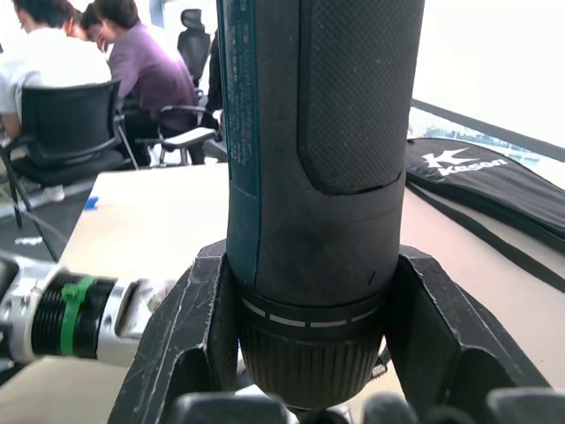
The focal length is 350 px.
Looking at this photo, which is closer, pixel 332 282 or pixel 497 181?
pixel 332 282

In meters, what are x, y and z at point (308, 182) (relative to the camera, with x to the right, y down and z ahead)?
(0.004, -0.005, 0.061)

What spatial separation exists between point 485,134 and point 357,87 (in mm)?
991

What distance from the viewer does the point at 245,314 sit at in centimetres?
7.7

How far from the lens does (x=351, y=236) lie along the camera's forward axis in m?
0.065

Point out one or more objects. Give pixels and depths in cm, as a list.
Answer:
- long dark cylinder (309,151): 5.9 cm

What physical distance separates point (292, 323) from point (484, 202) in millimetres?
545

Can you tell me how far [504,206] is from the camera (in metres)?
0.499

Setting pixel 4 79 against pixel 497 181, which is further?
pixel 4 79

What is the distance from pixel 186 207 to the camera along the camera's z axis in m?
0.542

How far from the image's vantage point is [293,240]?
6.5 centimetres

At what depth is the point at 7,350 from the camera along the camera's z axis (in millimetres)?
210

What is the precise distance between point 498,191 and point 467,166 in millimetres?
100

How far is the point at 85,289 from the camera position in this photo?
22.8cm

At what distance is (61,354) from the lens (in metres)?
0.218

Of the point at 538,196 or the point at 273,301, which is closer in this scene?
the point at 273,301

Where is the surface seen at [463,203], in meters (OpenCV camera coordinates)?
(0.285, -0.012, 0.548)

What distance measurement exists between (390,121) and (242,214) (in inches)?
1.28
